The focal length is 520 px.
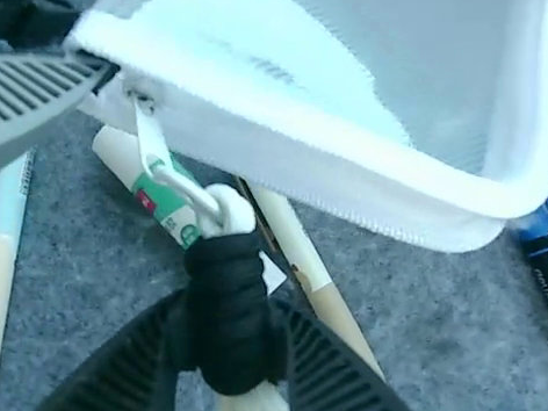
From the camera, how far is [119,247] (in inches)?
7.40

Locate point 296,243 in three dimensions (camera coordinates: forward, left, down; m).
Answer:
(0.184, -0.008, 0.013)

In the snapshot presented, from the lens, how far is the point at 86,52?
0.403 ft

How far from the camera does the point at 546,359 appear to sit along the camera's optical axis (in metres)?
0.191

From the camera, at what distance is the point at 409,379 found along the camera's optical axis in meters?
0.185

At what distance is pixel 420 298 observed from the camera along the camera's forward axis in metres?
0.192

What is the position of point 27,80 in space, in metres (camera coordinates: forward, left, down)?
(0.105, 0.050, -0.025)

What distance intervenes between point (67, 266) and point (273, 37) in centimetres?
11.3

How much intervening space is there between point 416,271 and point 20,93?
14.5 cm

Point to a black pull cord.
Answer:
(228, 279)

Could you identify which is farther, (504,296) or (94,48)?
(504,296)

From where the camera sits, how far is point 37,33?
0.127m

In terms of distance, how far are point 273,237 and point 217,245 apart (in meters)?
0.082

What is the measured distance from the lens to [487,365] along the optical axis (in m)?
0.188

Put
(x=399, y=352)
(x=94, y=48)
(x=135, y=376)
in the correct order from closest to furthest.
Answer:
1. (x=135, y=376)
2. (x=94, y=48)
3. (x=399, y=352)

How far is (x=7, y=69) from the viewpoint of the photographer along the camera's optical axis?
104 mm

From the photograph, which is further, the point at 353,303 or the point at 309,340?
the point at 353,303

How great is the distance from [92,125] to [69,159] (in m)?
0.016
